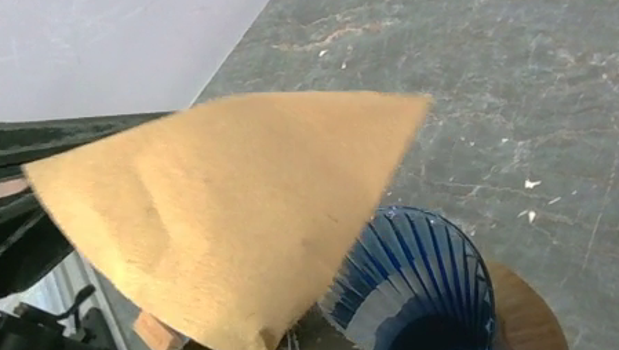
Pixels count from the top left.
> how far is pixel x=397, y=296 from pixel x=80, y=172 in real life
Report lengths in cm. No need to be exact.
17 cm
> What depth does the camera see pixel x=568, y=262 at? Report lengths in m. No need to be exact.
0.38 m
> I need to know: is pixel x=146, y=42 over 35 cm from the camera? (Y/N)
Y
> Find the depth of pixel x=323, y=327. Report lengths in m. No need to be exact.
0.10 m
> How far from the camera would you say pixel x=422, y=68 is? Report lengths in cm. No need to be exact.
55 cm
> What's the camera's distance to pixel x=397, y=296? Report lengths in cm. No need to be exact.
26 cm
